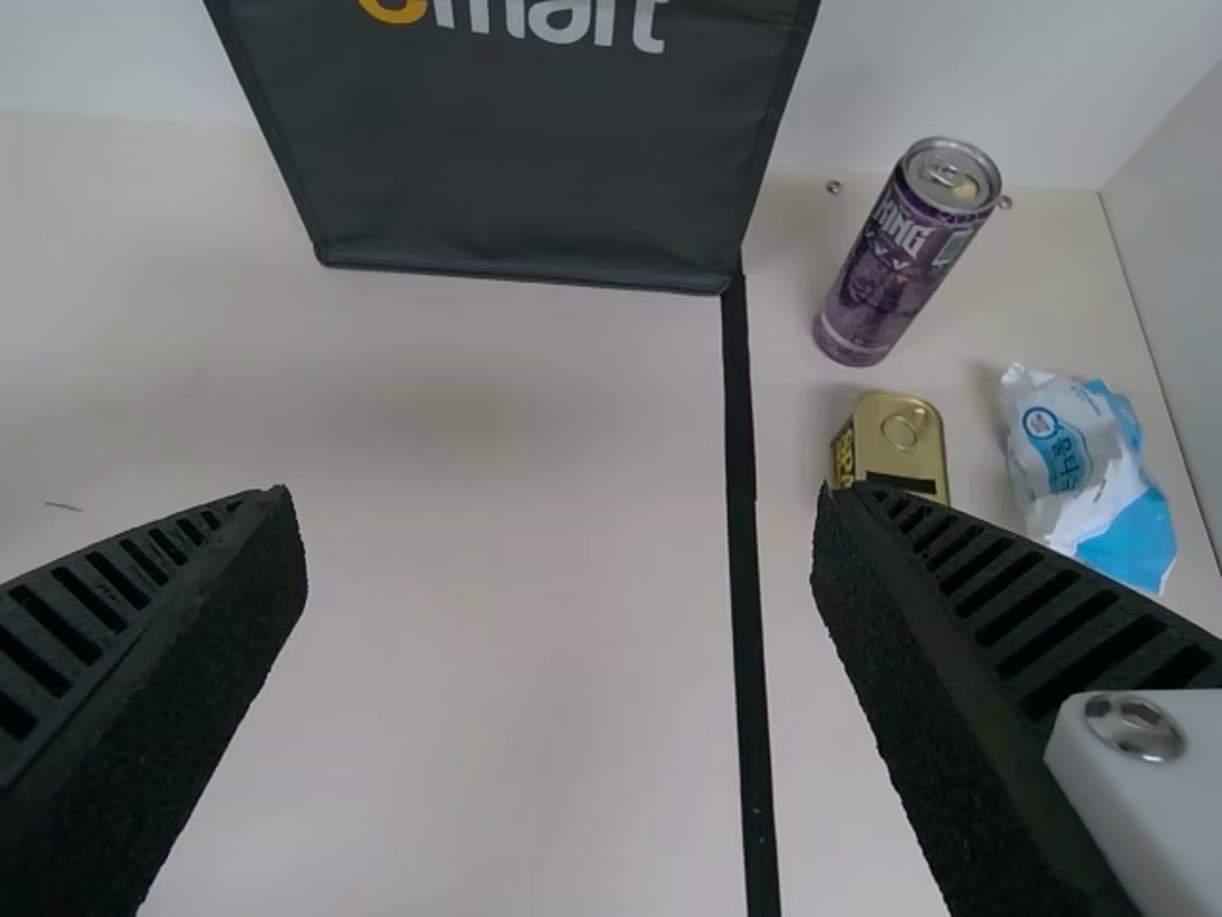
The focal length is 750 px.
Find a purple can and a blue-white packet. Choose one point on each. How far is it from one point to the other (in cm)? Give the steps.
Purple can: at (944, 190), depth ≈ 39.4 cm
Blue-white packet: at (1089, 497), depth ≈ 41.9 cm
Gap across the image ≈ 18.9 cm
Depth gap = 41.9 - 39.4 = 2.5 cm
Straight-line distance = √(gap across the image² + depth gap²) = √(18.9² + 2.5²) = 19.1 cm
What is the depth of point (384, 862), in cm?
37.3
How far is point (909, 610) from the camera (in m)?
0.084
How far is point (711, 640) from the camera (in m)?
0.433
